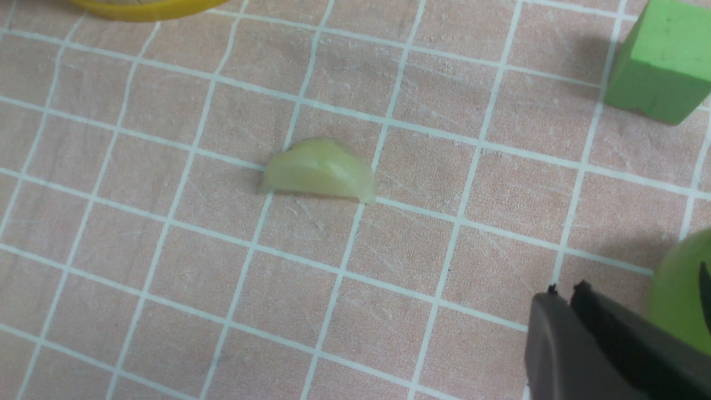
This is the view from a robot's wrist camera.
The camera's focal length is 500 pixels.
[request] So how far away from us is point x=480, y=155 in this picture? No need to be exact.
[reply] about 25 cm
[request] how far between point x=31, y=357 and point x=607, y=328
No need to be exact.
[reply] about 30 cm
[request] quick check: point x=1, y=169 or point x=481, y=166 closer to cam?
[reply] point x=481, y=166
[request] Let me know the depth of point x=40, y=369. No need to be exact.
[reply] about 28 cm
